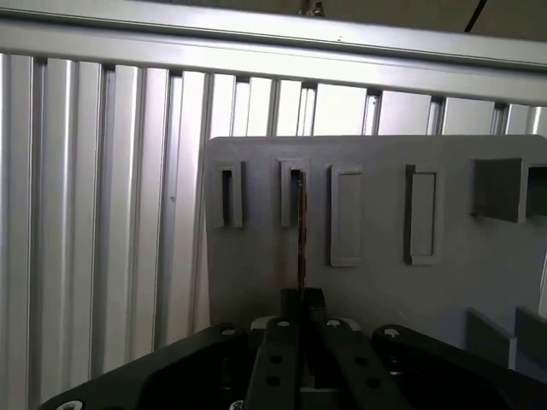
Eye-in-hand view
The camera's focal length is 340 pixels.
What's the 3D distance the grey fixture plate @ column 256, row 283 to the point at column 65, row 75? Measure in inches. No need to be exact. 7 inches.
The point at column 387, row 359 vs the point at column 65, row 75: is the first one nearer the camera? Yes.
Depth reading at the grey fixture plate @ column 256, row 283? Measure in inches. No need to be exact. 8 inches.
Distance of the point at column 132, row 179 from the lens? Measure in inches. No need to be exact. 8 inches.
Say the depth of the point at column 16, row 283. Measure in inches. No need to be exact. 8 inches.
